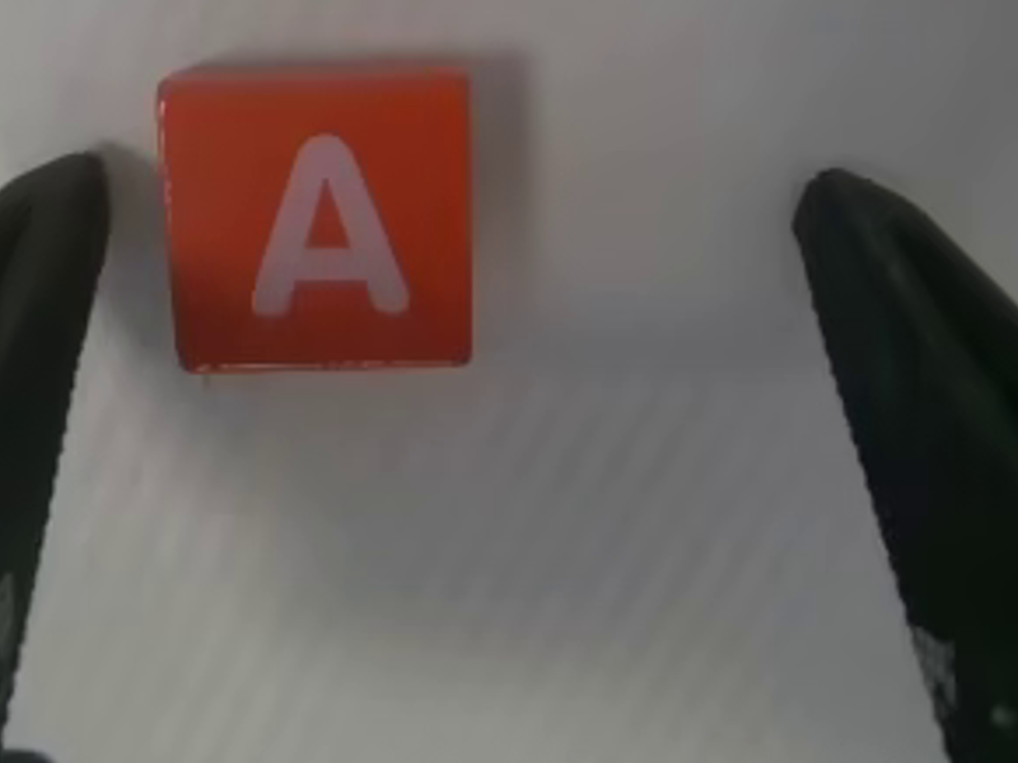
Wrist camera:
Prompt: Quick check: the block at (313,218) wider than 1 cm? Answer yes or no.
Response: yes

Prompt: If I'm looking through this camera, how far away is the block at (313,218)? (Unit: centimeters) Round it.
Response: Estimated at 11 cm.

